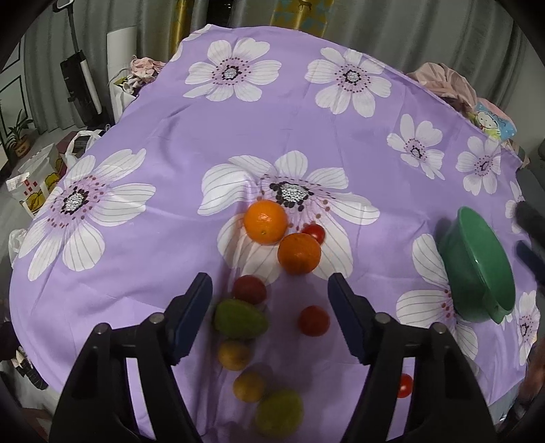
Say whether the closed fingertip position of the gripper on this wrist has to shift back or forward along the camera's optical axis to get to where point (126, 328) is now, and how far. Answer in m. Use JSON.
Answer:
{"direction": "back", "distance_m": 0.067}

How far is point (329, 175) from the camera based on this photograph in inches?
12.33

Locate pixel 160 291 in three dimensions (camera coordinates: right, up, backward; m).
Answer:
(-0.099, -0.060, -0.158)

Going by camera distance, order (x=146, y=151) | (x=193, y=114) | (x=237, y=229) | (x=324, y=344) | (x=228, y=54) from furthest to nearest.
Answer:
(x=228, y=54) → (x=193, y=114) → (x=146, y=151) → (x=237, y=229) → (x=324, y=344)

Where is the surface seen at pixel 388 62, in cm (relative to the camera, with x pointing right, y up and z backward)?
(54.6, 76.6, -65.8)

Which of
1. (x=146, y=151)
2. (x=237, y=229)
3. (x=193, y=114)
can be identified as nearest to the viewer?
(x=237, y=229)

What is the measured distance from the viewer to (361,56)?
415mm

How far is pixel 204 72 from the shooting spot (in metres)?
0.43

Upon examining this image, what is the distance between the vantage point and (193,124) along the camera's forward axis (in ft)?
1.10

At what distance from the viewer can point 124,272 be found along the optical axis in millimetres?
164

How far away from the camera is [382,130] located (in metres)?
0.48

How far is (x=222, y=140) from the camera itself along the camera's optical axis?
32.2cm

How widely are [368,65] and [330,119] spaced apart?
234mm

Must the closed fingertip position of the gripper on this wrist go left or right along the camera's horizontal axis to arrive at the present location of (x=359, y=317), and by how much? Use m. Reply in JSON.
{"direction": "right", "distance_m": 0.035}

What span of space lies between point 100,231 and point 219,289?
0.540 ft

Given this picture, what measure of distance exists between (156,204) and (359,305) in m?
0.23

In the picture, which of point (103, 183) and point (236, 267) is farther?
point (103, 183)

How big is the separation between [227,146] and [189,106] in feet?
0.61

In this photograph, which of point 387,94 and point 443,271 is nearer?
point 443,271

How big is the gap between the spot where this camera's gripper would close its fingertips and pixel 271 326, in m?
0.07

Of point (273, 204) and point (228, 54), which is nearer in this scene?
point (273, 204)

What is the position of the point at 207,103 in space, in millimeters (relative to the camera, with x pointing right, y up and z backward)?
(-149, 271, -401)

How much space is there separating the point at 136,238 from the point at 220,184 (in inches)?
4.45

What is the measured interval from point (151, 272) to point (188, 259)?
41 millimetres

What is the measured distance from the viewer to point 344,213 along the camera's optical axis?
0.24 m

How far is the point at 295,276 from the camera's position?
20.5 centimetres

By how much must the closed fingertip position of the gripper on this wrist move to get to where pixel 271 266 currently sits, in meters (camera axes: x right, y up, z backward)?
(-0.001, -0.009, -0.077)
